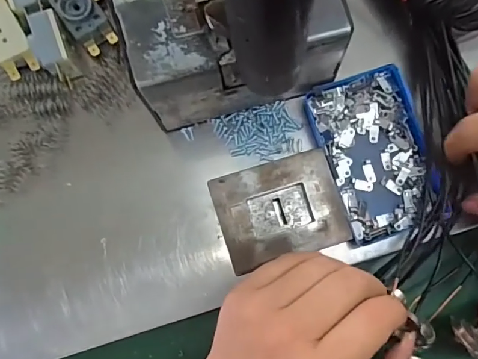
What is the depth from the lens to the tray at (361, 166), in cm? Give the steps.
Opposite edges: (347, 78), (398, 233)
Physical span across the line of sight ≈ 11.6 cm
Span in pixels = √((398 - 347)² + (233 - 78)²) = 163 px
Focal length ≈ 420 px
Distance from the camera = focal length · physical span / span in pixels = 420 · 11.6 / 163 = 29.9 cm
